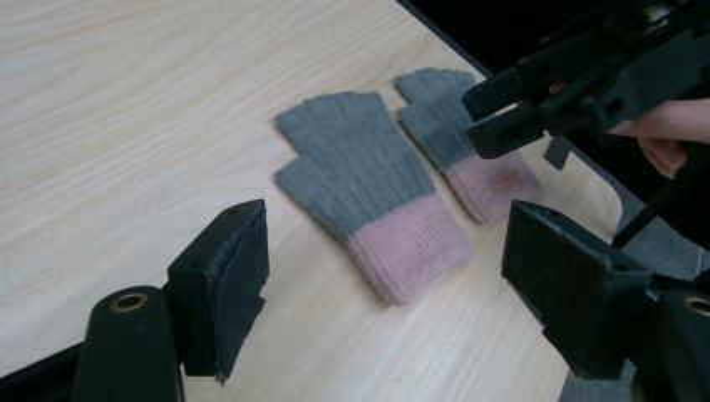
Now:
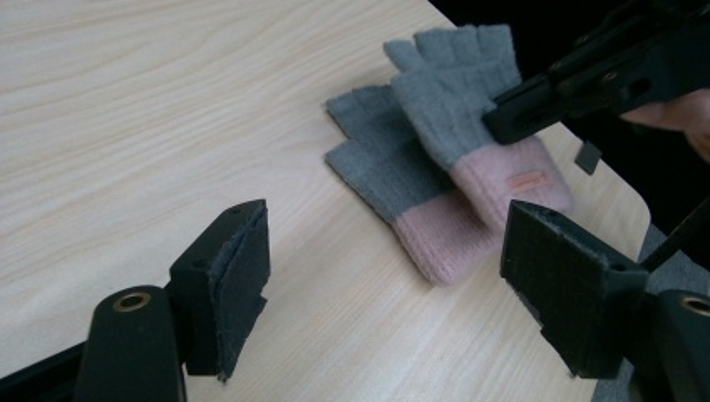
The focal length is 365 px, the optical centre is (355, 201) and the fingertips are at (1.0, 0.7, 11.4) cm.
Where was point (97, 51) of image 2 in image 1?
[25, 79]
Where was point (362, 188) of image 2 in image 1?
[313, 207]
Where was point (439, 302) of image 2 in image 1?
[395, 322]
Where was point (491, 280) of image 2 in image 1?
[451, 295]
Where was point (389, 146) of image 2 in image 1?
[343, 160]
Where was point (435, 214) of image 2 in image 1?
[391, 229]
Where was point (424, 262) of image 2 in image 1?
[378, 282]
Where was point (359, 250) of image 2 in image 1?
[311, 273]
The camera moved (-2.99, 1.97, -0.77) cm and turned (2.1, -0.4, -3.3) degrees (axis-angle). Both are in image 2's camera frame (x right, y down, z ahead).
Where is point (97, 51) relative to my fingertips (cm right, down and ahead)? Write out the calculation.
Match in image 1: (25, 79)
Lens distortion: small
With the camera's turn undone = (25, 79) rotated by (-2.1, 0.4, 3.3) degrees = (41, 76)
Shift in x = 41 - 97 = -56 px
Pixels from centre = 41 - 355 = -314 px
Depth = (focal length × move right - pixels from centre × move ahead) / shift = (365 × (-2.99) - (-314) × (-0.77)) / (-56) = (-1091.35 - 241.78) / (-56) = -1333.13 / (-56) = 23.8 cm
Right of the camera ≈ -17.0 cm
Down from the camera ≈ -9.9 cm
Offset = (right, down, depth) - fingertips = (-17.0, -9.9, 23.8) - (1.0, 0.7, 11.4) = (-18.0, -10.6, 12.4) cm
Between the fingers? no
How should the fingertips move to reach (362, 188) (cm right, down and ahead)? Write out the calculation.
Match in image 1: (313, 207)
Lens distortion: small
With the camera's turn undone = (313, 207) rotated by (-2.1, 0.4, 3.3) degrees = (315, 218)
Shift in x = 315 - 362 = -47 px
Pixels from centre = 315 - 355 = -40 px
Depth = (focal length × move right - pixels from centre × move ahead) / shift = (365 × (-2.99) - (-40) × (-0.77)) / (-47) = (-1091.35 - 30.8) / (-47) = -1122.15 / (-47) = 23.9 cm
Right of the camera = (x - centre x) × depth / focal length = (362 - 355) × 23.9 / 365 = 0.5 cm
Down from the camera = (y - centre y) × depth / focal length = (188 - 201) × 23.9 / 365 = -0.9 cm
Offset = (right, down, depth) - fingertips = (0.5, -0.9, 23.9) - (1.0, 0.7, 11.4) = (-0.5, -1.6, 12.5) cm
Between the fingers? no
